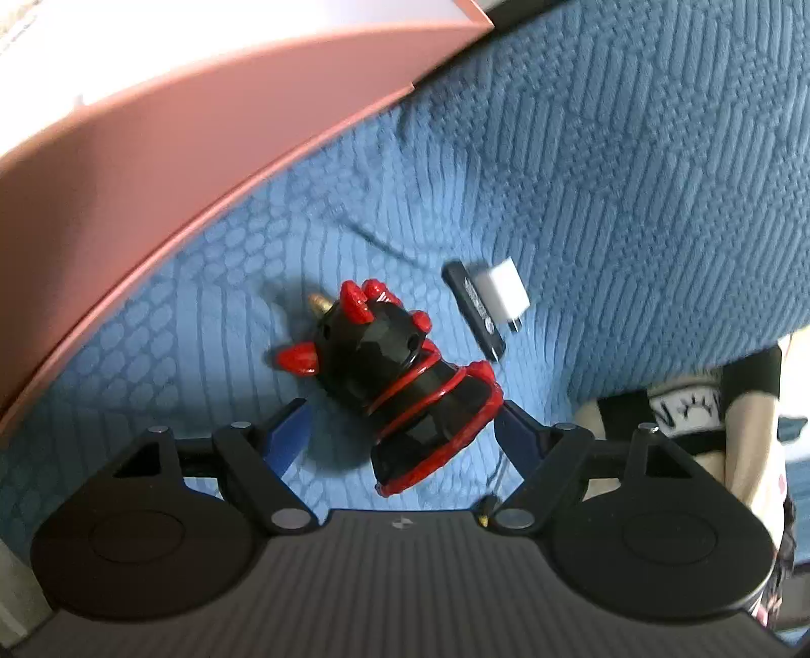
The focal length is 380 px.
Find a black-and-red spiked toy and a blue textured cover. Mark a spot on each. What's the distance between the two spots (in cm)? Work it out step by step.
Black-and-red spiked toy: at (400, 375), depth ≈ 14.9 cm
Blue textured cover: at (633, 177), depth ≈ 24.6 cm
Offset across the image ≈ 22.3 cm
Depth offset = 24.6 − 14.9 = 9.7 cm
Distance = √(offset across the image² + depth offset²) = √(22.3² + 9.7²) = 24.3 cm
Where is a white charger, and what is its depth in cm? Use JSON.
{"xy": [507, 291], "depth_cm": 29.8}
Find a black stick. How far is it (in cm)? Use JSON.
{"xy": [474, 317], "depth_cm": 28.8}
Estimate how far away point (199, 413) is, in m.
0.146
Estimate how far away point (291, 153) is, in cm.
17.0
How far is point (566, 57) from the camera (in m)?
0.208
